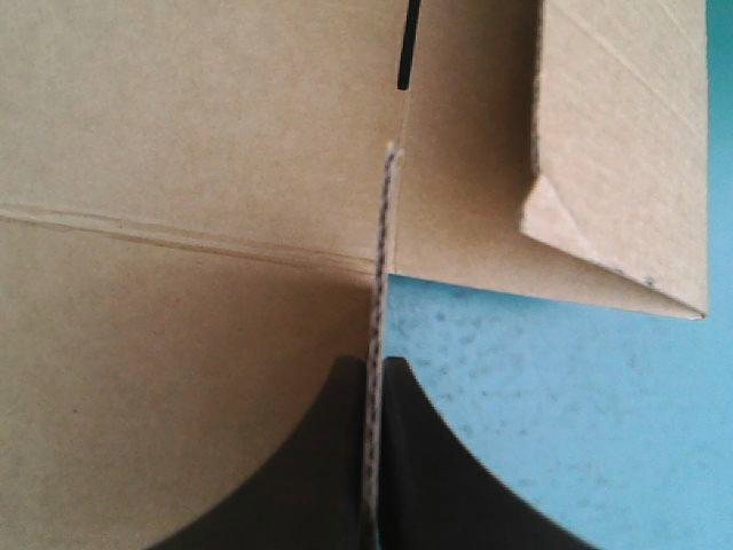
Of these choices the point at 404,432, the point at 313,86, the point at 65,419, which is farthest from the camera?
the point at 313,86

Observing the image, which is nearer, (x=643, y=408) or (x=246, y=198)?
(x=246, y=198)

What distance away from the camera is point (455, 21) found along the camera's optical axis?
0.22 m

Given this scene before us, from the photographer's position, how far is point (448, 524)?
0.211ft

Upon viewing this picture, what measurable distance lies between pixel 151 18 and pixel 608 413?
22.4 cm

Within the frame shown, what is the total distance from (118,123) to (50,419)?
9.7 cm

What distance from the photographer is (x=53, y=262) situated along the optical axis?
182 mm

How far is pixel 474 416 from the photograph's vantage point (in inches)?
8.37

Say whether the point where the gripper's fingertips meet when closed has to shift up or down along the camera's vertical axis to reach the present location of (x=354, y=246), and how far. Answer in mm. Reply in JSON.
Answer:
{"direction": "up", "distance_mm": 33}

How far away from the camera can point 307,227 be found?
200 mm

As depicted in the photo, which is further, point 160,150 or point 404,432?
point 160,150

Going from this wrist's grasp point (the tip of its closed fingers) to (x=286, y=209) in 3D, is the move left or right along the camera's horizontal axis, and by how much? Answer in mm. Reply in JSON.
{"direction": "left", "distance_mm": 29}

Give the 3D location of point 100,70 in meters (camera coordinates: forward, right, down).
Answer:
(0.191, -0.088, -0.059)

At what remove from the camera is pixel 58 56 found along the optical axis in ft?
0.62

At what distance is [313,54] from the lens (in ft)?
0.68

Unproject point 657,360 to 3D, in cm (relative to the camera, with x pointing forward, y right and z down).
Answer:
(23.2, 11.9, 4.5)

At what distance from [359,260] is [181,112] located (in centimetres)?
8.0

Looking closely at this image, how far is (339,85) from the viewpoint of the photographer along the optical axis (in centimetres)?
20.8

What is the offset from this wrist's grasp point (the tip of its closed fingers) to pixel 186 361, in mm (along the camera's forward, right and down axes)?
(63, -60, 5)

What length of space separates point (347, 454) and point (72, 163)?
15.1cm

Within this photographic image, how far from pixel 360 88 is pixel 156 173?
7.9cm

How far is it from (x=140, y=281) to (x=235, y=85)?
0.07 m

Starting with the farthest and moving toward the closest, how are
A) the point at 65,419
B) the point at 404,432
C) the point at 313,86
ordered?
the point at 313,86 > the point at 65,419 > the point at 404,432

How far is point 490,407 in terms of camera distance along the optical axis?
215 mm

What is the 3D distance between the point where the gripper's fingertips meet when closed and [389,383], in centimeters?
1.9

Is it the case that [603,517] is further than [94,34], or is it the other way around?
[603,517]

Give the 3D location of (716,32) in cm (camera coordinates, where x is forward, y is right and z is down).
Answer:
(25.0, 15.4, -9.5)
